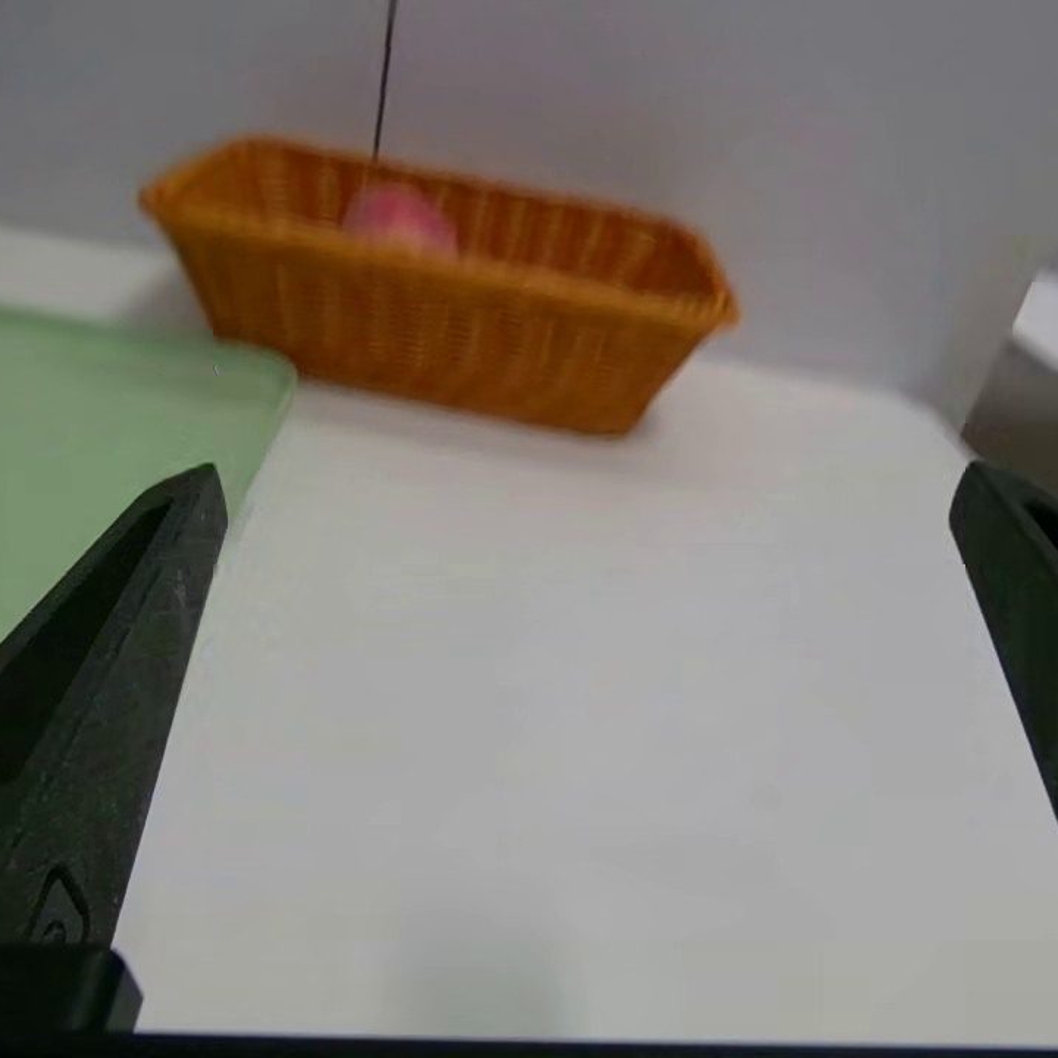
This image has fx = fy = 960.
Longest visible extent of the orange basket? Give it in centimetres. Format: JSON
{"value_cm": 25.2}
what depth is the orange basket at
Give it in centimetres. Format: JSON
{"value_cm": 44.9}
